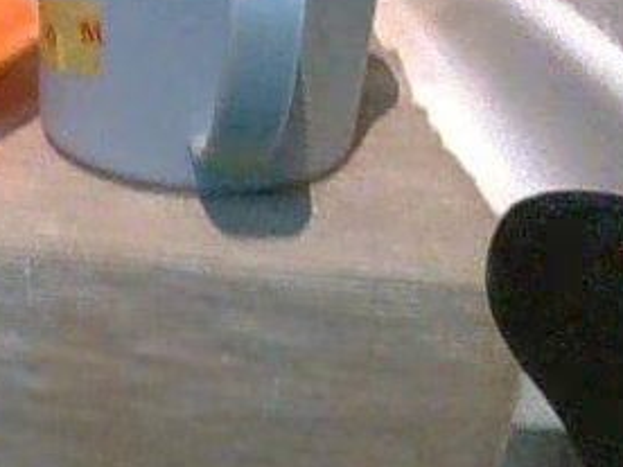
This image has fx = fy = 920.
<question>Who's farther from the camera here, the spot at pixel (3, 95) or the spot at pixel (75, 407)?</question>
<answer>The spot at pixel (3, 95), I'd say.</answer>
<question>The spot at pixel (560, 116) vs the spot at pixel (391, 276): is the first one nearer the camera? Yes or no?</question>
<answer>no</answer>
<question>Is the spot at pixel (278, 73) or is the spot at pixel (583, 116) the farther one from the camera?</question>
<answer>I think the spot at pixel (583, 116).</answer>
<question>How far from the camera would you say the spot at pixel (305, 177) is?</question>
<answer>That's 202 millimetres.</answer>
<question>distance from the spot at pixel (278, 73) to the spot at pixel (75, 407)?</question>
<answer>Just about 83 millimetres.</answer>
